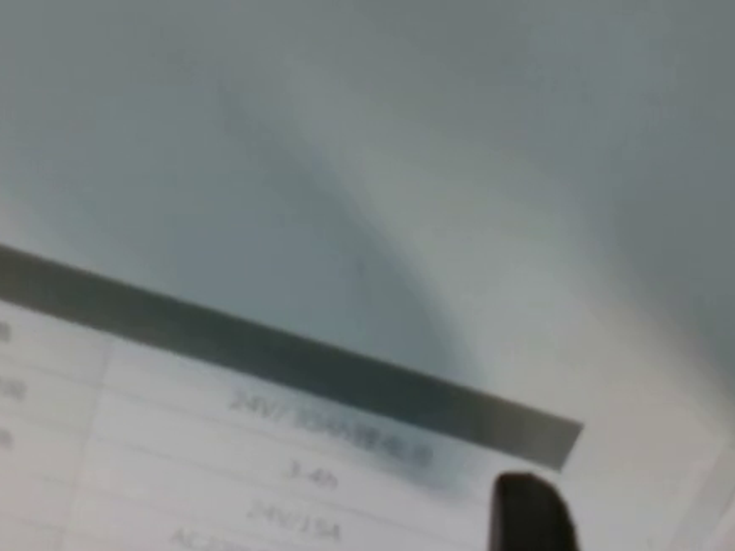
Input: Give the pixel coordinates of a grey-headed table. Don't guess: give 'null' if it isn't shown.
Output: column 206, row 339
Input: Farther one, pixel column 49, row 450 or pixel column 36, row 80?
Output: pixel column 49, row 450
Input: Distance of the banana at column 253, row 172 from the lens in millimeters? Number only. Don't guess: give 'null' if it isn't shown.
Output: null
